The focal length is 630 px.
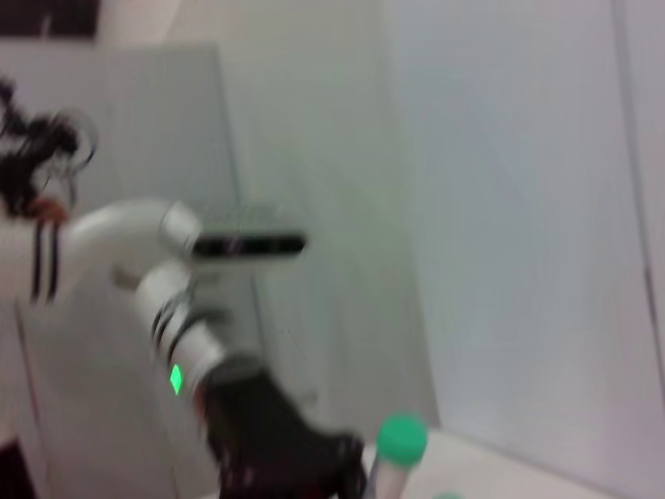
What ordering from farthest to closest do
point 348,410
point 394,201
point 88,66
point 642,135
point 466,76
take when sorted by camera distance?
point 88,66, point 348,410, point 394,201, point 466,76, point 642,135

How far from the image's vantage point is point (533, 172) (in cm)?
71.1

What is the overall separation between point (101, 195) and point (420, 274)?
5.008ft

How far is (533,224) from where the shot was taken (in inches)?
28.44

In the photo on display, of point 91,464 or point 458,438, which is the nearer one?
point 458,438

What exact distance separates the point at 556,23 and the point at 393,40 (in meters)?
0.341

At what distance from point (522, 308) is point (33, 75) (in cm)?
192.0

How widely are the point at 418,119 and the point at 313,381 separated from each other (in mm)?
1157

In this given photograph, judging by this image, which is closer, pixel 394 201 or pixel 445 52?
pixel 445 52

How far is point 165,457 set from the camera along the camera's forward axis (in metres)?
2.175

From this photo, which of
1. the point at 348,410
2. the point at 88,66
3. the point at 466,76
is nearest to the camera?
the point at 466,76

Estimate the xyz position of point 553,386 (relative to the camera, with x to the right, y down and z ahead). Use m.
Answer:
(0.246, 0.155, 0.729)

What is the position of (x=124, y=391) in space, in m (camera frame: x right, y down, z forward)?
(-0.727, 0.473, 2.139)

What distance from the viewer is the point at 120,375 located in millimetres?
2139

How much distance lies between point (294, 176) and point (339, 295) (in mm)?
385

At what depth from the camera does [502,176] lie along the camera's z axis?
0.761 m

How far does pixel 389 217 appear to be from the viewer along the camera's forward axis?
4.411 ft

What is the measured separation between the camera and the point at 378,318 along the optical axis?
57.52 inches

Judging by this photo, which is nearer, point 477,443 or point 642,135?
point 642,135

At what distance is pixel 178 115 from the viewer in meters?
2.266

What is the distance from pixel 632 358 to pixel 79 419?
190.2 cm

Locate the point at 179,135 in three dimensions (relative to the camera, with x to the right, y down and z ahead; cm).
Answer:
(-57.4, -41.4, 226.4)

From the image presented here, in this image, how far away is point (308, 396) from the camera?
1963 millimetres
